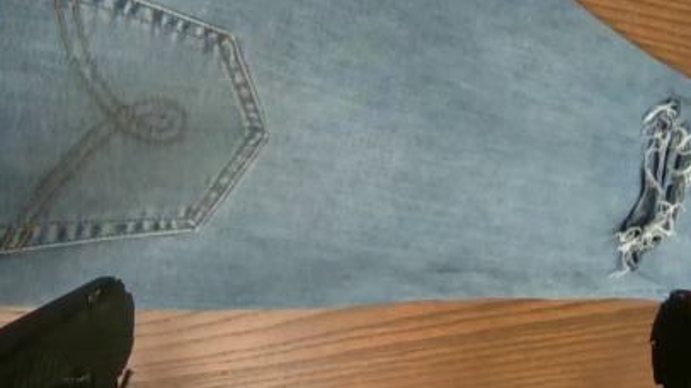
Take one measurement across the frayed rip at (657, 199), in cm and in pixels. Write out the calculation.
Actual size ≈ 13.0 cm
Opposite edges: (643, 259), (680, 109)
Size in pixels = sqrt((680 - 643)^2 + (259 - 109)^2) = 154 px
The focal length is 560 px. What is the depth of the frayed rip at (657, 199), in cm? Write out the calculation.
Depth = focal length * actual size / size in pixels = 560 * 13.0 / 154 = 47.3 cm
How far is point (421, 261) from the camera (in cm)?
37.1
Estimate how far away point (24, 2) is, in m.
0.235
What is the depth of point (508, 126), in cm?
38.5
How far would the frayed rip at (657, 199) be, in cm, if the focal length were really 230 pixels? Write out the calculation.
Depth = focal length * actual size / size in pixels = 230 * 13.0 / 154 = 19.4 cm
